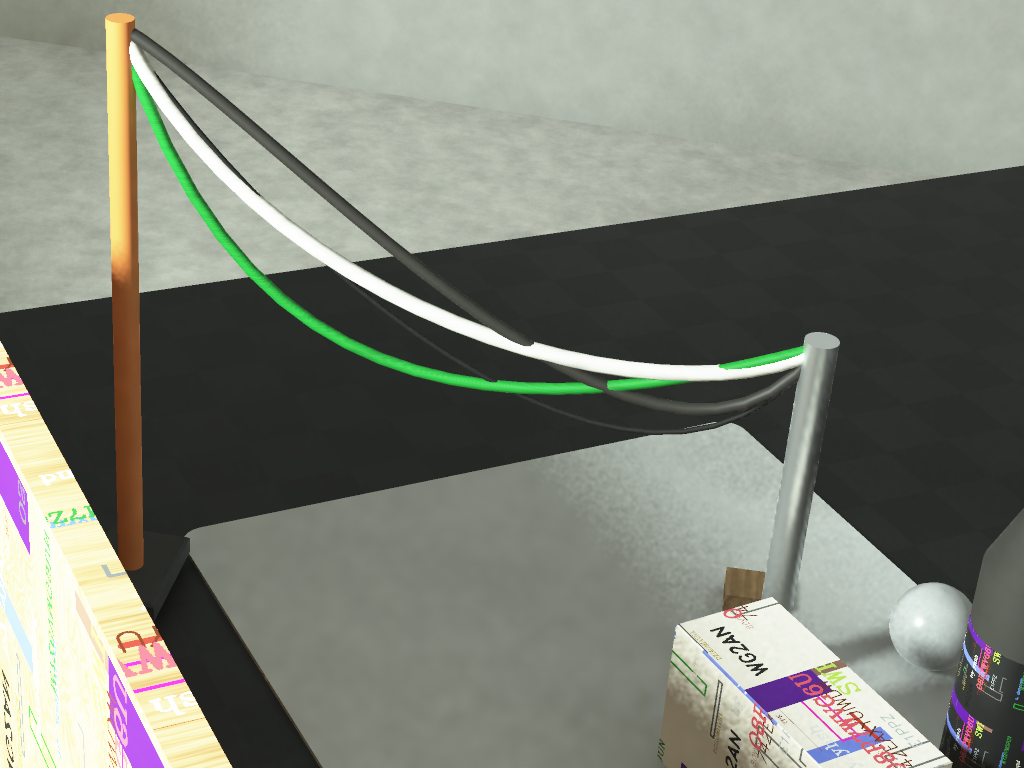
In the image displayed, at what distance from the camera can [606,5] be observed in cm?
416.7

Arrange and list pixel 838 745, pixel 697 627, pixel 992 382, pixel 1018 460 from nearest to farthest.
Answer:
pixel 838 745 → pixel 697 627 → pixel 1018 460 → pixel 992 382

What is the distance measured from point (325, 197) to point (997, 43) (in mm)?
3112

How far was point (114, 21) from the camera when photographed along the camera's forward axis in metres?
1.14

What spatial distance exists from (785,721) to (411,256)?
0.34 meters

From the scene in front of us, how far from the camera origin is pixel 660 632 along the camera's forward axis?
1331 mm

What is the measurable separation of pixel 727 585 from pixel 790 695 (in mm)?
238

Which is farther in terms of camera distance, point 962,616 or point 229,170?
point 962,616

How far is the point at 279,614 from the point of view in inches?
51.83

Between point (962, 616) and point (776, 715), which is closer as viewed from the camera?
point (776, 715)

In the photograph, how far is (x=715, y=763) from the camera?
1162 millimetres

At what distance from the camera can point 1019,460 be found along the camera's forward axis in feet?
5.14

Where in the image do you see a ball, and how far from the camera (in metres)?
[930,625], 1.284 metres

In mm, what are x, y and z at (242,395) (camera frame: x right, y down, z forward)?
(-207, 9, 1562)

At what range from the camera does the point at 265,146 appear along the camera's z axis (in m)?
1.17

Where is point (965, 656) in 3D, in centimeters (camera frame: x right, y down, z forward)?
(24.9, 14.9, 111.4)

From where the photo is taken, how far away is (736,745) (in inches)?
44.84

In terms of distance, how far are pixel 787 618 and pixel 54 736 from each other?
45.6cm
